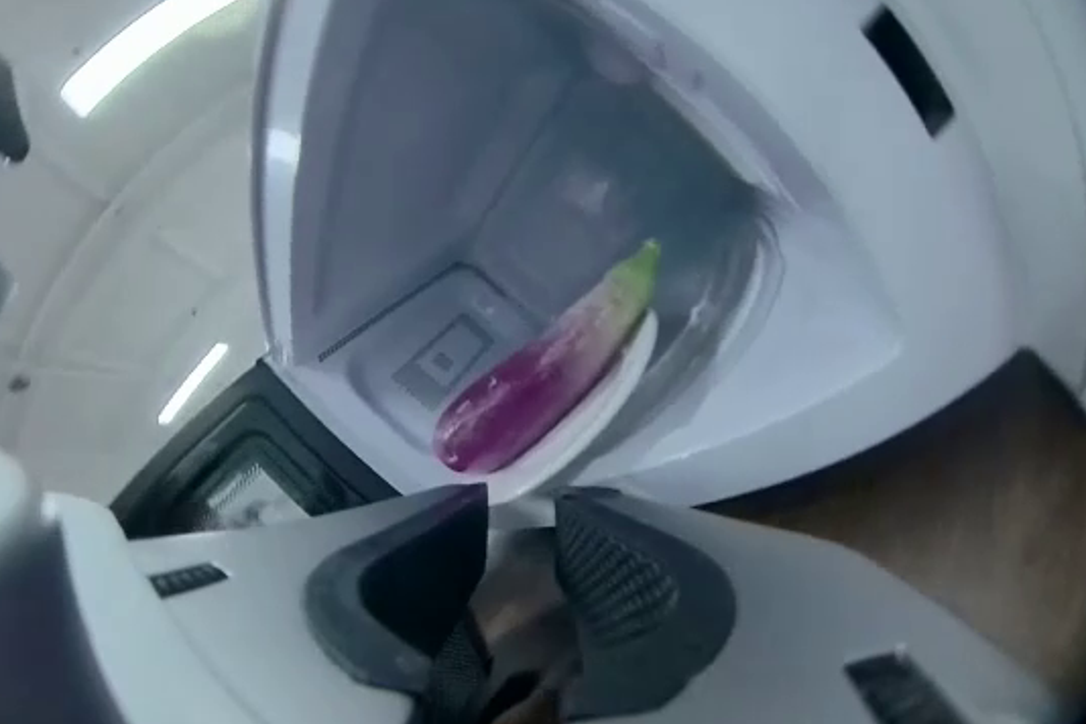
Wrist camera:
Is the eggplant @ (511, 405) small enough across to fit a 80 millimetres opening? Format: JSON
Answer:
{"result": true}
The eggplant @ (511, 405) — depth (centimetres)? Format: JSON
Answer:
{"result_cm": 14.6}
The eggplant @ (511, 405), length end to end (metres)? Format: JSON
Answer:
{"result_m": 0.139}
